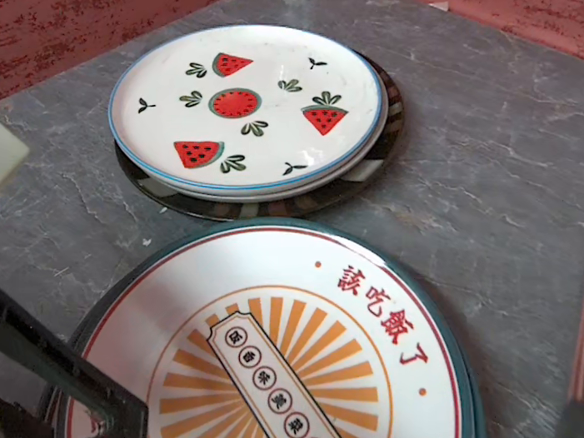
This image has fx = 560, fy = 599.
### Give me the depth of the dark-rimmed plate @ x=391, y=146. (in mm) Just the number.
396

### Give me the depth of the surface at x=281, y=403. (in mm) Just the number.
283

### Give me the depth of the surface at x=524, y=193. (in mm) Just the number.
396

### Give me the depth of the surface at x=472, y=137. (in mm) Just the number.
438

